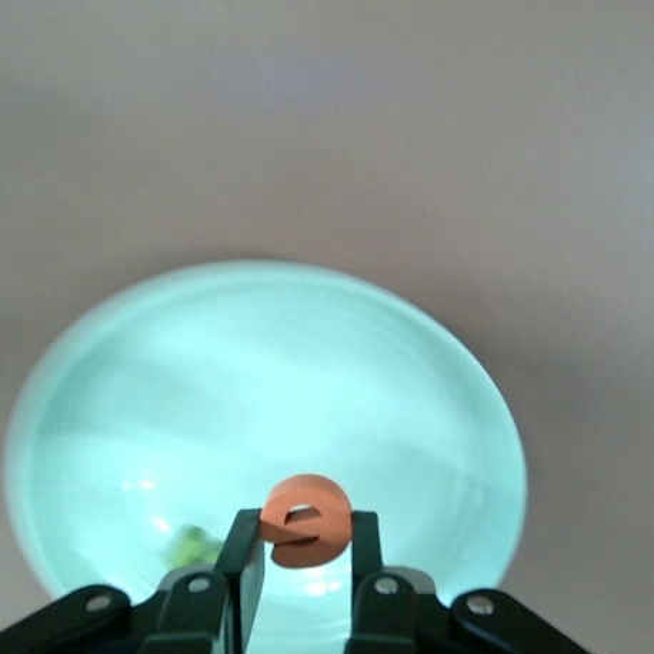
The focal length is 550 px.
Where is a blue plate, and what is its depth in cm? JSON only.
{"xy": [217, 381], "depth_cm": 21.7}
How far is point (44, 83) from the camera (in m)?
0.19
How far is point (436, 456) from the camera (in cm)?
22.8
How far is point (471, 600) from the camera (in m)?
0.11
